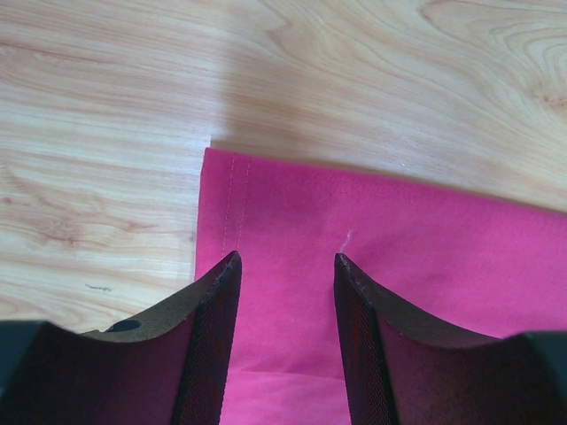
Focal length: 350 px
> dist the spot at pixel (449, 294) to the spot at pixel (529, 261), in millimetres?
~44 mm
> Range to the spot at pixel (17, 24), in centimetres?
~13.3 cm
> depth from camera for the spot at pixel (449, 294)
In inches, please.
~7.4 in
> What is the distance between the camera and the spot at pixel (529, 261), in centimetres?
~17.9 cm
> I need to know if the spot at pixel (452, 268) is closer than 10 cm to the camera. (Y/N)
N
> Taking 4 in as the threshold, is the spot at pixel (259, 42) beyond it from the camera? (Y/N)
Y
